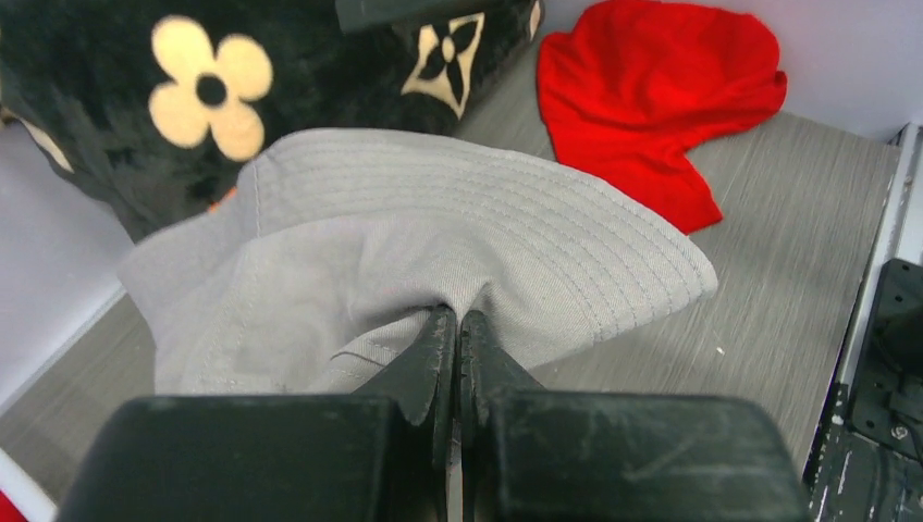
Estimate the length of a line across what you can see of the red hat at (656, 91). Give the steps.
True size ≈ 28.9 cm
Edges: (550, 35), (734, 132)
Size in pixels = √((734 - 550)² + (132 - 35)²) = 208 px
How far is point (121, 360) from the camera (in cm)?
51.7
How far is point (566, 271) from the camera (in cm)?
15.8
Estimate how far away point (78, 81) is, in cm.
35.5
